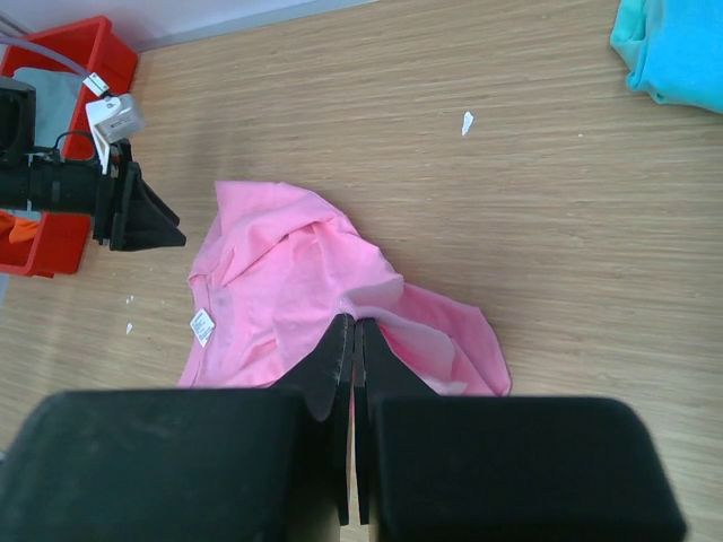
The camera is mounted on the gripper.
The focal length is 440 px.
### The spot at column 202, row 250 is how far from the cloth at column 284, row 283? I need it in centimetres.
Approximately 16.1 centimetres

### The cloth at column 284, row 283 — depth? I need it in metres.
Approximately 0.514 metres

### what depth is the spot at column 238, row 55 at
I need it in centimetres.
Approximately 66.8 centimetres

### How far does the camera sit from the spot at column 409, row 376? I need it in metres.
Approximately 0.090 metres

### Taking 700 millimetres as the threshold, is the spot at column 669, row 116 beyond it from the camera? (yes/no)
No

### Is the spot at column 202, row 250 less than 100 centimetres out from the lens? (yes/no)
Yes

